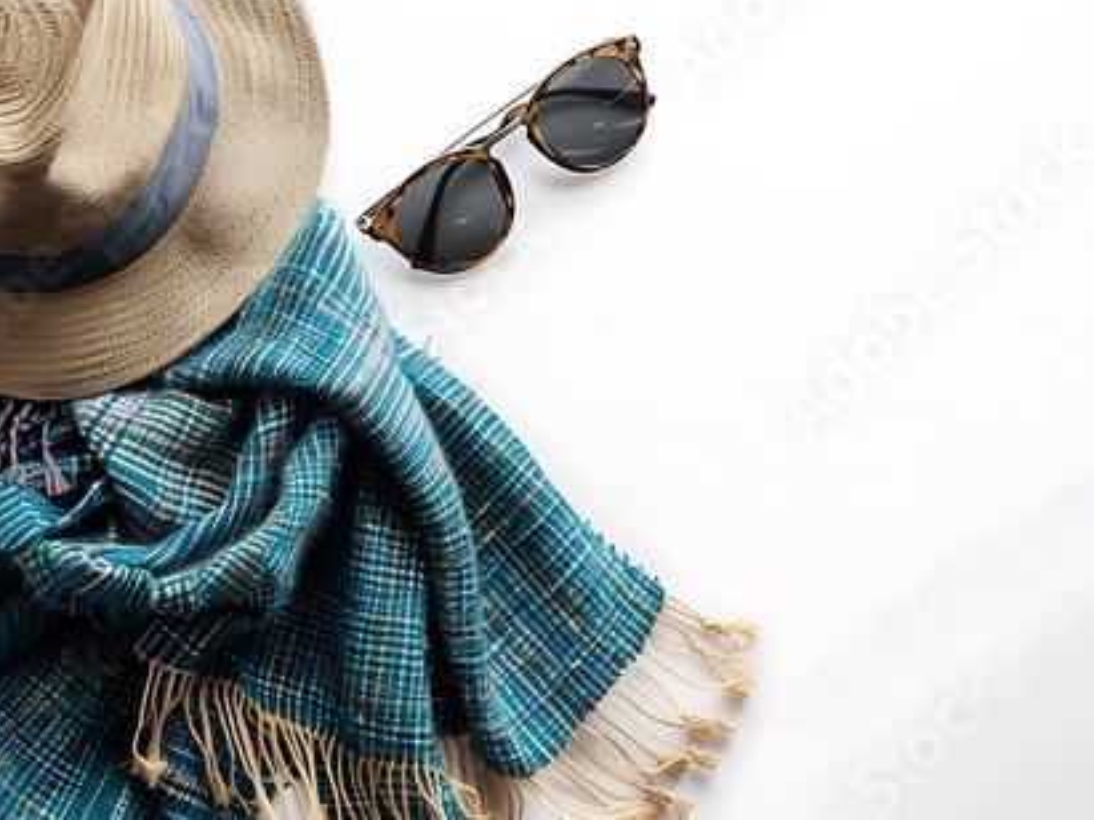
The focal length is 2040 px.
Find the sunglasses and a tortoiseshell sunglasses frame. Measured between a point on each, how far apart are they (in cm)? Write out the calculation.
Sunglasses: at (480, 182), depth ≈ 90.8 cm
Tortoiseshell sunglasses frame: at (483, 145), depth ≈ 91.2 cm
Difference across the image ≈ 1.7 cm
Depth difference = 91.2 − 90.8 = 0.4 cm
Total distance = √(difference across the image² + depth difference²) = √(1.7² + 0.4²) = 1.7 cm
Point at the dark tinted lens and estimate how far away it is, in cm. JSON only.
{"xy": [453, 216], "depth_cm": 90.6}
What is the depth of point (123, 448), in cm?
85.5
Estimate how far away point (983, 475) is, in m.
0.895
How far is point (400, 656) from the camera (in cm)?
84.6
